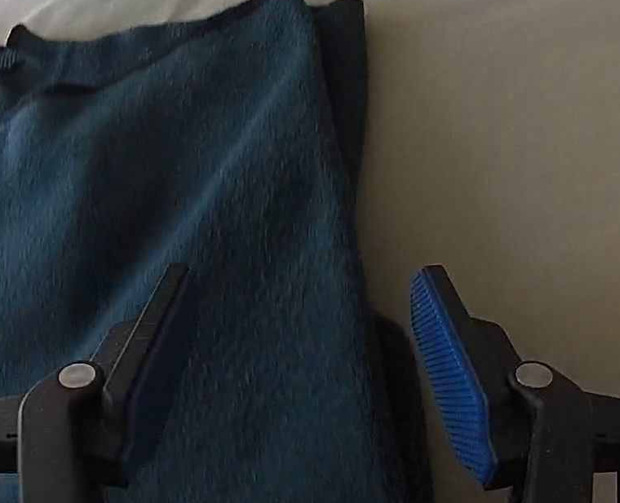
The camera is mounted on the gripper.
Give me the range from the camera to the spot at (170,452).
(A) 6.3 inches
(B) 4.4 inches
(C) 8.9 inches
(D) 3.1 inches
(A) 6.3 inches
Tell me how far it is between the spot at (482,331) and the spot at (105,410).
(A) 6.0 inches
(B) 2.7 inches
(B) 2.7 inches
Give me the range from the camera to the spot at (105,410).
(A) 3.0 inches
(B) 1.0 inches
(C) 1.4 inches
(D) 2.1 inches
(A) 3.0 inches
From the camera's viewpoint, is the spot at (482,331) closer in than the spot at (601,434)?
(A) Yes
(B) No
(B) No
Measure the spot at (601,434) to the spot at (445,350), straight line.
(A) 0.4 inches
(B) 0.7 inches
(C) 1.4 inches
(C) 1.4 inches
